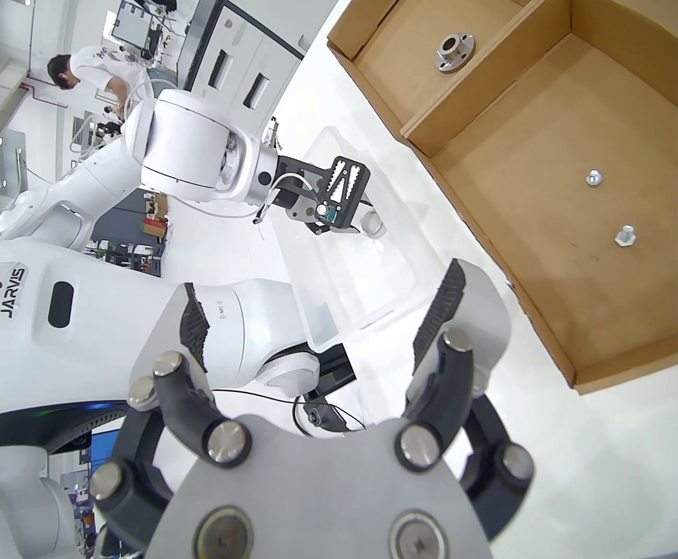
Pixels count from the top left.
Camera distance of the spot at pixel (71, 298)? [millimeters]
Close to 332 mm.
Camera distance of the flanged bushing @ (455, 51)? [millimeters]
Close to 322 mm.
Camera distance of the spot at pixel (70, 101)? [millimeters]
Close to 3943 mm.
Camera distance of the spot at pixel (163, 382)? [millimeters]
Close to 71 mm.
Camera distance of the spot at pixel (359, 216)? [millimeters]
Close to 450 mm.
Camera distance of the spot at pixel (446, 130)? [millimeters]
Close to 321 mm.
